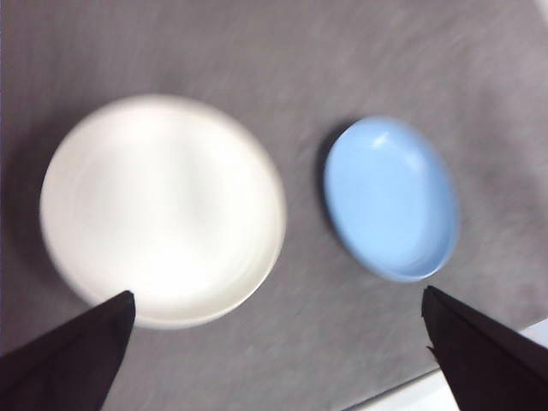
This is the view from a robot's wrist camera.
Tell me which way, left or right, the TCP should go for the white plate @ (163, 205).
Left, no doubt.

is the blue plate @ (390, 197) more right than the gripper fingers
Yes.

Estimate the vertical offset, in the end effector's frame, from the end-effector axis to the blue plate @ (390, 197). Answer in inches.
Move the gripper 3.6 inches down.

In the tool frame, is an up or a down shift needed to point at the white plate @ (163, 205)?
It's down.

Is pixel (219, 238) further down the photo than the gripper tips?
No.

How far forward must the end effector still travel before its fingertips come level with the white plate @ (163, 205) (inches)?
Estimated 9.1 inches.

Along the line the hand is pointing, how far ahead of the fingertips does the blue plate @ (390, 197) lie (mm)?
358 millimetres from the fingertips.

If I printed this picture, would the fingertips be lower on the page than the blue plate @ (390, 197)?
Yes.

